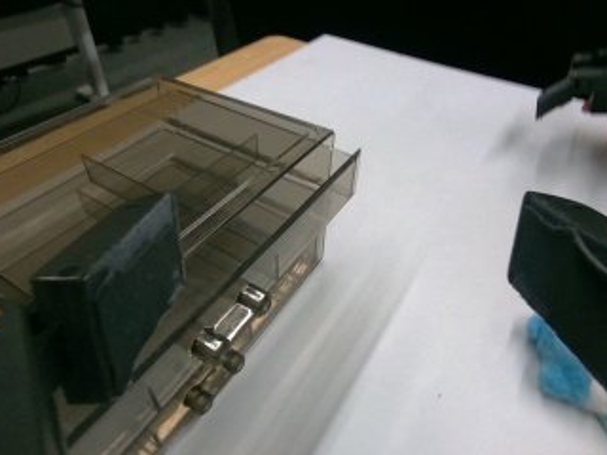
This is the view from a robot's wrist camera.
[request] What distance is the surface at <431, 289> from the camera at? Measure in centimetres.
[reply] around 28.3 cm
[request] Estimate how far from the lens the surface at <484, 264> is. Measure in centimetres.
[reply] around 30.2 cm
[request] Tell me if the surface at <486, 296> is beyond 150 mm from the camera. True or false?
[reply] true
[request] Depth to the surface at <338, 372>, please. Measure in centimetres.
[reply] around 23.5 cm
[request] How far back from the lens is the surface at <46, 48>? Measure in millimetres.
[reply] around 1352 mm
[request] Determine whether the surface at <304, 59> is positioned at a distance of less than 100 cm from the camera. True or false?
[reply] true
